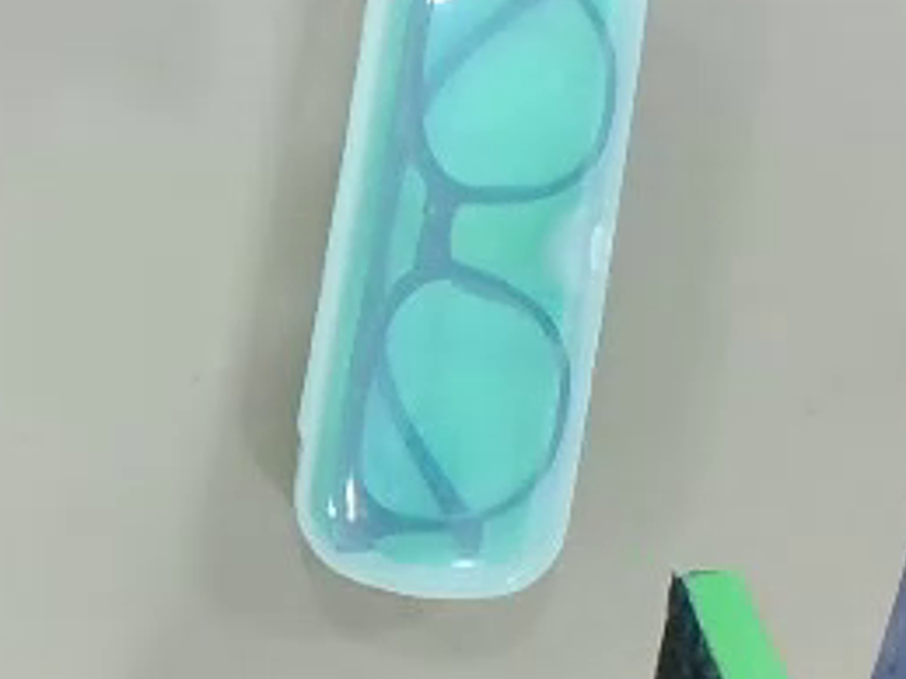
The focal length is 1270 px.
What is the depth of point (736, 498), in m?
0.305
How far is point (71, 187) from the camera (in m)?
0.281
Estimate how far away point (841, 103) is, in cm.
30.9
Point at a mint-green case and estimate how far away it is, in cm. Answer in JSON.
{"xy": [459, 299], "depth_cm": 26.8}
